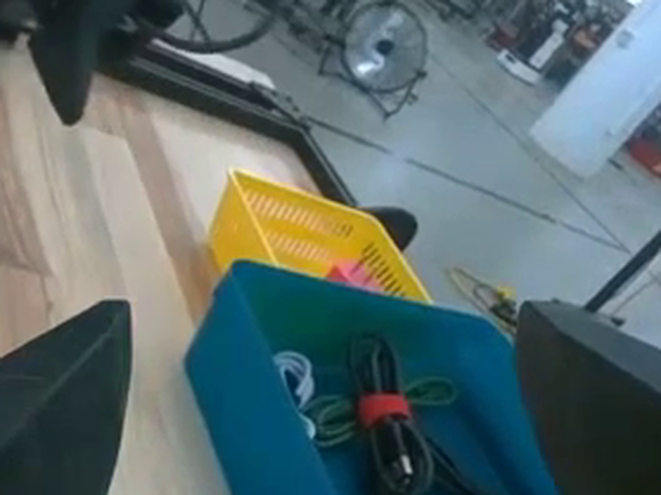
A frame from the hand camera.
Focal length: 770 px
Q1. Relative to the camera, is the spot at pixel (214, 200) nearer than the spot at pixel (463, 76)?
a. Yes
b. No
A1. a

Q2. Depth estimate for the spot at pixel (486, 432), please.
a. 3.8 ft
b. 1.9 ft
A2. b

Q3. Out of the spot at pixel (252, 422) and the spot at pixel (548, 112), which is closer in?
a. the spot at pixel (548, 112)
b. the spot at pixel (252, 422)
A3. b

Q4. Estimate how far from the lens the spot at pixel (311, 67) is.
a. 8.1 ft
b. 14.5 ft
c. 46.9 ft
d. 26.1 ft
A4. b

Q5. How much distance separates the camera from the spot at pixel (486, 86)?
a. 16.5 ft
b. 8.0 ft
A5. a

